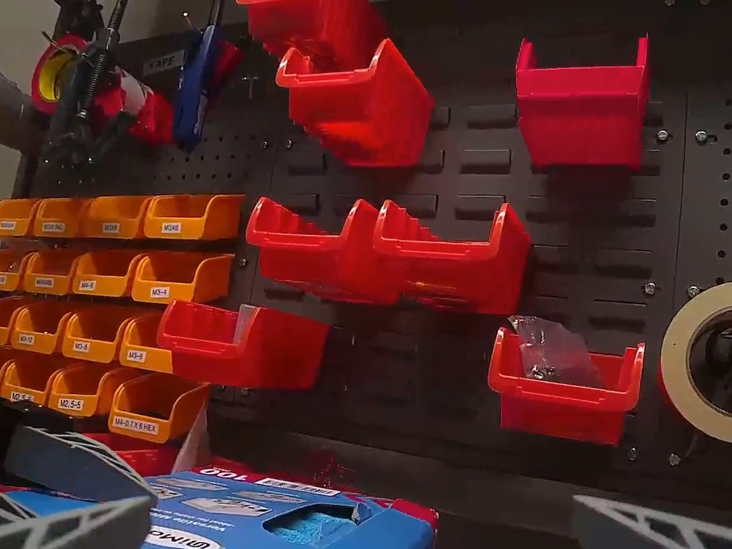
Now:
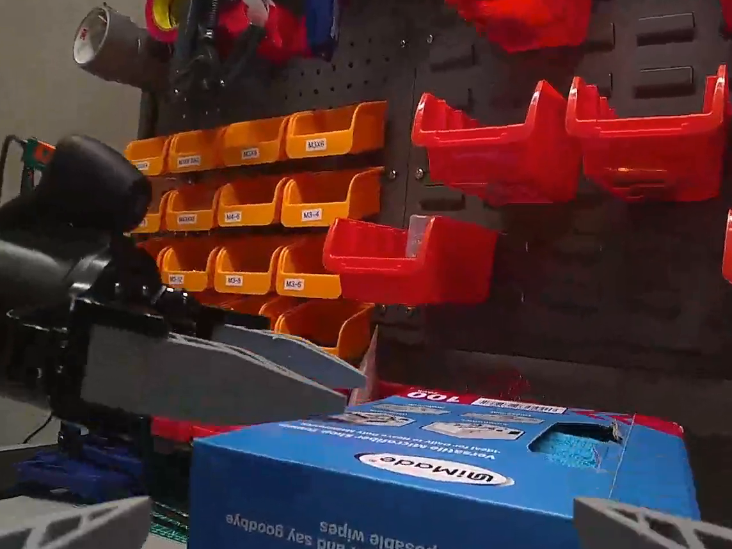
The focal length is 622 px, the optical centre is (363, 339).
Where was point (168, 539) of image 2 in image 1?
out of view
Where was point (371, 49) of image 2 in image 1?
[236, 145]
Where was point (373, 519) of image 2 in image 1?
out of view
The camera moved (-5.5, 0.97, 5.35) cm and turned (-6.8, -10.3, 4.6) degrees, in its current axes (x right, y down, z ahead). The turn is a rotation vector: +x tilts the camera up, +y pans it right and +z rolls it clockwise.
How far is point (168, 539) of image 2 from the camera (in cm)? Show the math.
Match in image 1: out of view, so can't triangulate
Estimated depth ~ 59.3 cm
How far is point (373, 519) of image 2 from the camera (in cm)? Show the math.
Match in image 1: out of view, so can't triangulate
Estimated depth ~ 20.6 cm
